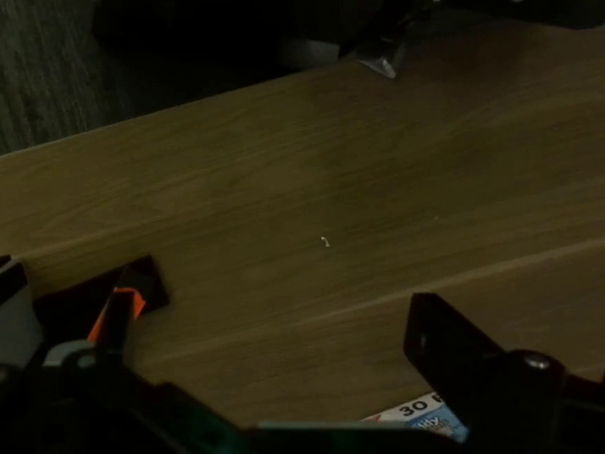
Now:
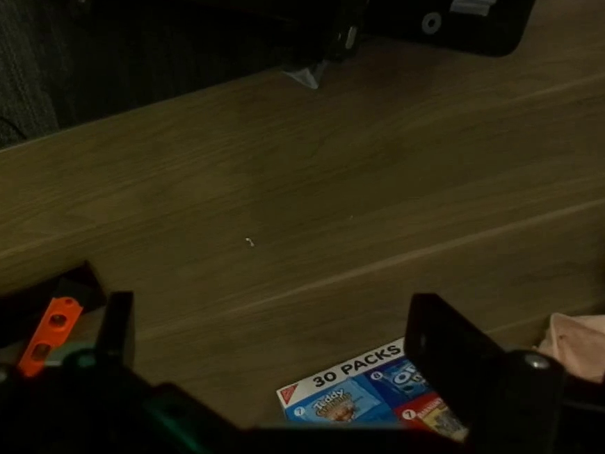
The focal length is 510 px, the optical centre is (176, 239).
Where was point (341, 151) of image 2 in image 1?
[422, 144]
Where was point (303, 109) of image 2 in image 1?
[381, 99]
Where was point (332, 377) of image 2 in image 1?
[422, 406]
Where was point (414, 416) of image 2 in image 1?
hidden
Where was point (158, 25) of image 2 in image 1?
[218, 83]
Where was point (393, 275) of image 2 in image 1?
[486, 289]
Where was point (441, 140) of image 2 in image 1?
[531, 135]
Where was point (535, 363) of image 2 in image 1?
on the gripper
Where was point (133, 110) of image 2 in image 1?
[207, 97]
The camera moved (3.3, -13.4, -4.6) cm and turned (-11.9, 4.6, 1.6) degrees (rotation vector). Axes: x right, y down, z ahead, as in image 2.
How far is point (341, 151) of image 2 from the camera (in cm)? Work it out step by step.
In image 1: (422, 144)
Lens distortion: small
Corrected for the turn = (422, 144) rotated by (11.9, -4.6, -1.6) degrees = (383, 27)
Parallax in y = 27 - 151 = -124 px
Pixels from centre = 27 - 239 = -212 px
Depth = (focal length × move down - pixels from centre × move ahead) / parallax = (510 × (-13.4) - (-212) × (-4.6)) / (-124) = (-6834 - 975.2) / (-124) = -7809.2 / (-124) = 63.0 cm
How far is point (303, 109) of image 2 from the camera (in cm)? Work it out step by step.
In image 1: (381, 99)
Lens distortion: small
Corrected for the turn = (381, 99) rotated by (11.9, -4.6, -1.6) degrees = (344, -23)
Parallax in y = -23 - 109 = -132 px
Pixels from centre = -23 - 239 = -262 px
Depth = (focal length × move down - pixels from centre × move ahead) / parallax = (510 × (-13.4) - (-262) × (-4.6)) / (-132) = (-6834 - 1205.2) / (-132) = -8039.2 / (-132) = 60.9 cm
